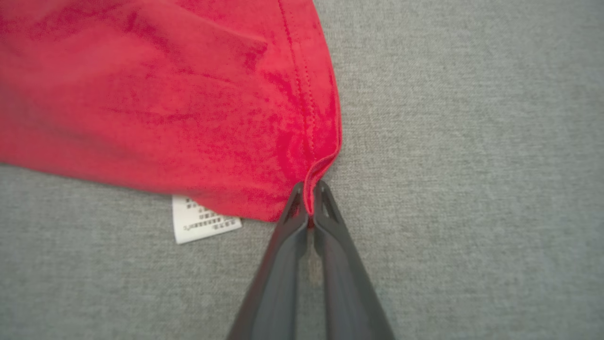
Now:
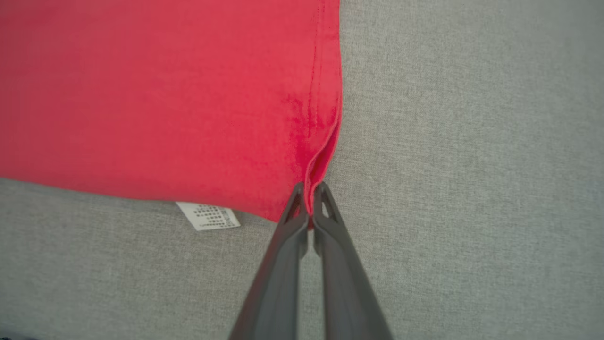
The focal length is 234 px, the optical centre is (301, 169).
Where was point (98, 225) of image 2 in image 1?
[71, 272]
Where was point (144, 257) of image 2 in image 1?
[141, 312]
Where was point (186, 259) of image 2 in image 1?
[205, 307]
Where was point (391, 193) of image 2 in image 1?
[494, 150]
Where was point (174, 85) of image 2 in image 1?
[161, 62]
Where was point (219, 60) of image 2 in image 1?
[215, 23]
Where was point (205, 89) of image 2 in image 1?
[203, 58]
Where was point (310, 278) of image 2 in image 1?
[410, 305]
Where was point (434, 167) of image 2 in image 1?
[537, 106]
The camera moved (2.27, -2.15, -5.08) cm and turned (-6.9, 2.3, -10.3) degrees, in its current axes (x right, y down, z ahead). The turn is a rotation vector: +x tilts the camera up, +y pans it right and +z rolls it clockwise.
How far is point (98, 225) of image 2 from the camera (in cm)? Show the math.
In image 1: (71, 272)
Lens distortion: too large to triangulate
Depth ≈ 14.3 cm
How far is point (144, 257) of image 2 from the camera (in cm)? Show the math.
In image 1: (141, 312)
Lens distortion: small
Without the rotation = (141, 312) rotated by (6.9, -2.3, 10.3) degrees = (116, 249)
Shift in x = 116 - 144 = -28 px
Pixels from centre = 116 - 301 = -185 px
Depth = (focal length × move right - pixels from centre × move ahead) / shift = (234 × 2.27 - (-185) × (-5.08)) / (-28) = (531.18 - 939.8) / (-28) = -408.62 / (-28) = 14.6 cm
